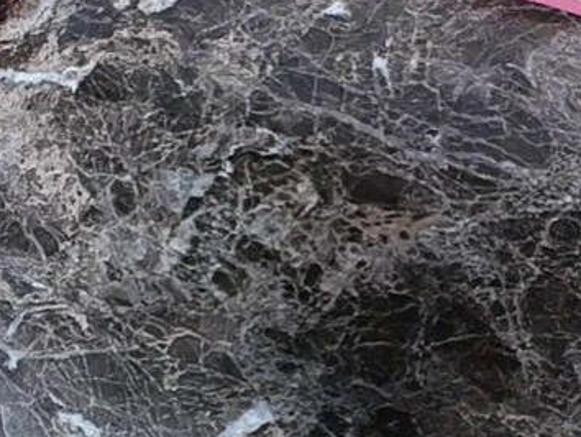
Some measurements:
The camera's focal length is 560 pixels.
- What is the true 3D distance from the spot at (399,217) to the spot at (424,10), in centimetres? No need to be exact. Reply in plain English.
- Between the spot at (399,217) and the spot at (424,10), the distance is 6 cm.
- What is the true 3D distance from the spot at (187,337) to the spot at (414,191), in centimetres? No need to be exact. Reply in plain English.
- Between the spot at (187,337) and the spot at (414,191), the distance is 7 cm.
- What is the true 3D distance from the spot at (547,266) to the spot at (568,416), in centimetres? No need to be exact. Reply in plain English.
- Between the spot at (547,266) and the spot at (568,416), the distance is 4 cm.
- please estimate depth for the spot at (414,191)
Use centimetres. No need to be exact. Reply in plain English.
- The depth of the spot at (414,191) is 13 cm.
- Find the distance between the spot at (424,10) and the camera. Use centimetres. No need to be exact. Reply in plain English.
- The depth at the spot at (424,10) is 14 cm.
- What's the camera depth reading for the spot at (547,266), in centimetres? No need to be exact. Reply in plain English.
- The spot at (547,266) sits 12 cm from the camera.
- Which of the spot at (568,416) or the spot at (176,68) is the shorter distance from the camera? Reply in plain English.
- Between the spot at (568,416) and the spot at (176,68), the lens is nearest to the spot at (568,416).
